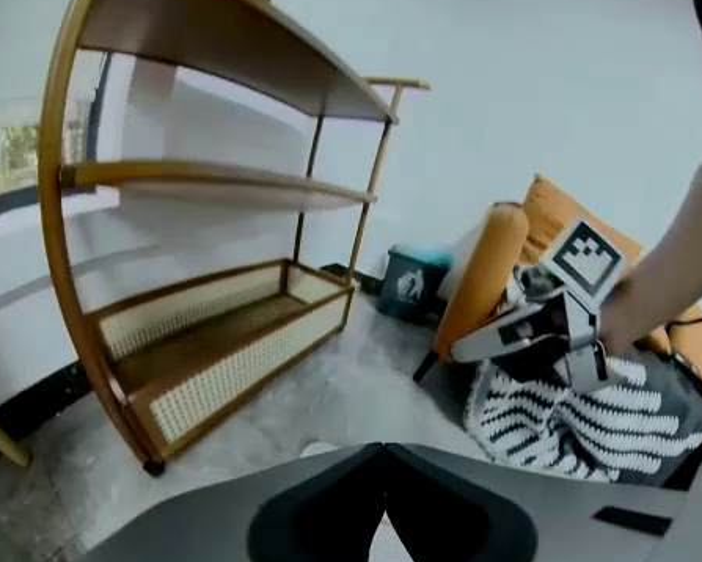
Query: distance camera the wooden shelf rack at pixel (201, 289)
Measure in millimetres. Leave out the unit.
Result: 610
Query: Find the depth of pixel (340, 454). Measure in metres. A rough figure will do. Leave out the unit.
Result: 0.08
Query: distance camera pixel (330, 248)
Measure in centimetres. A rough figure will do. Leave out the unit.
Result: 124
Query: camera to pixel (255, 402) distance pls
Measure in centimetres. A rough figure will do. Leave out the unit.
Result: 50
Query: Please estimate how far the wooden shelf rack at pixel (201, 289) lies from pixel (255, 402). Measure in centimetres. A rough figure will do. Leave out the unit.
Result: 33
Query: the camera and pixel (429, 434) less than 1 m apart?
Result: yes
